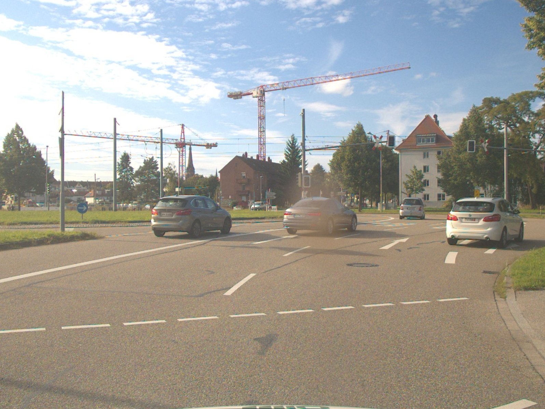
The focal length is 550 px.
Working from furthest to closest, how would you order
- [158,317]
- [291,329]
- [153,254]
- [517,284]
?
[153,254], [517,284], [158,317], [291,329]

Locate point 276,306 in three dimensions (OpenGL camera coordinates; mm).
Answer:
(62, -1408, -7994)

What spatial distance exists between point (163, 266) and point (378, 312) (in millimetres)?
6279

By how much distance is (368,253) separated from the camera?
1557 cm

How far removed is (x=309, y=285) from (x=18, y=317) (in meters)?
4.82

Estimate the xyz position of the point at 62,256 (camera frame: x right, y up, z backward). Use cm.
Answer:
(-534, -126, -1387)

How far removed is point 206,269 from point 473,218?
958cm

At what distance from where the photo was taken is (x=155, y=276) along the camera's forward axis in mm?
10648

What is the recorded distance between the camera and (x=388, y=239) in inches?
798

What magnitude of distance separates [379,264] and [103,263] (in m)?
6.44

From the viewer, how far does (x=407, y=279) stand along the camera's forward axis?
10.8 m

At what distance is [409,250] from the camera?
1617cm

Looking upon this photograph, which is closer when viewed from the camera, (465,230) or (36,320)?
(36,320)

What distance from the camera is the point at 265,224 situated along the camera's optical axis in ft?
95.4

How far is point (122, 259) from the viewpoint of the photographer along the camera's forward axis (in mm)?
13667

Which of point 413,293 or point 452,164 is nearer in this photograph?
point 413,293

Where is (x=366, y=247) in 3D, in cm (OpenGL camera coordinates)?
(290, -128, -1711)

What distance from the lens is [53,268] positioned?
11.6 metres

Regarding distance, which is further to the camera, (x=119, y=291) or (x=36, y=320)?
(x=119, y=291)

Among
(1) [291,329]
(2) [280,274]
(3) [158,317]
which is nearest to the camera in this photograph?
(1) [291,329]

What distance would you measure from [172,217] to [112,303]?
12149 millimetres

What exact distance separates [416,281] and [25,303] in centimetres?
680

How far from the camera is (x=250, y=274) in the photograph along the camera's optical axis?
11165 mm
